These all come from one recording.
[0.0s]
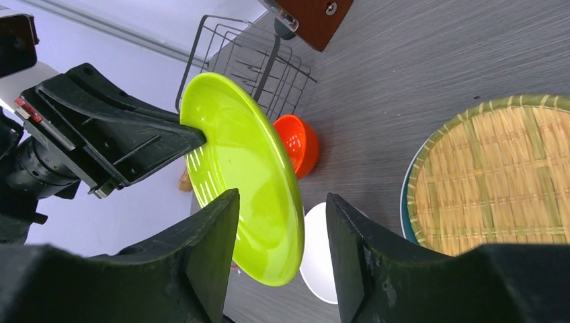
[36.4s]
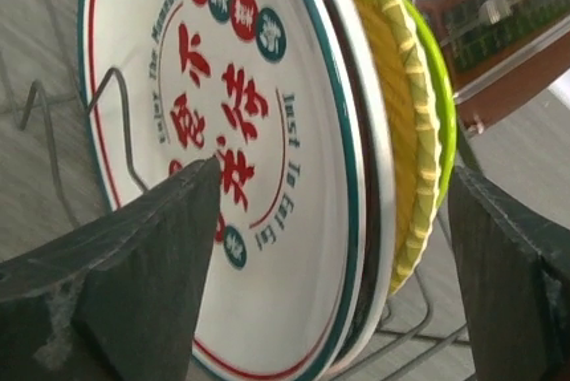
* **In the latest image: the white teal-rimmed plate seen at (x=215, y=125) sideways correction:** 4.6 centimeters to the left.
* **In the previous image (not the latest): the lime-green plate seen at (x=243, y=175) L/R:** Left.
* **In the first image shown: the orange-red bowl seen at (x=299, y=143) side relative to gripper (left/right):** Right.
